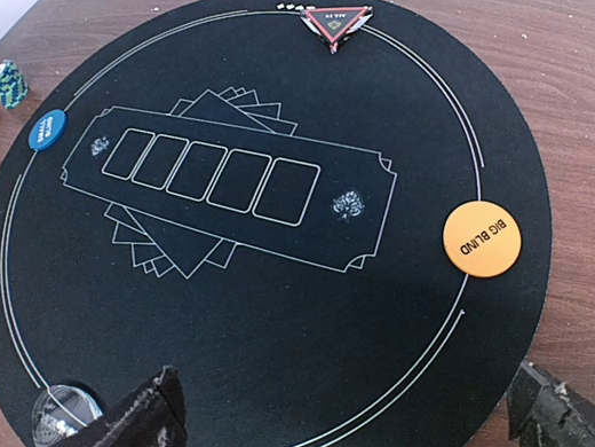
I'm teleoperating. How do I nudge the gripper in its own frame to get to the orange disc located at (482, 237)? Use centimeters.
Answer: right 8 centimeters, down 3 centimeters, forward 13 centimeters
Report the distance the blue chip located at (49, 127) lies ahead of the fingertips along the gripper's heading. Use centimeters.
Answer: around 24 centimeters
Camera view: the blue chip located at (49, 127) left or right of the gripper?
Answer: left
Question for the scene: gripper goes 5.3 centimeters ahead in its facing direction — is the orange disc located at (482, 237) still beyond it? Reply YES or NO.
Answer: YES
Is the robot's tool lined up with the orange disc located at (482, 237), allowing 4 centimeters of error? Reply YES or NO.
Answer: NO
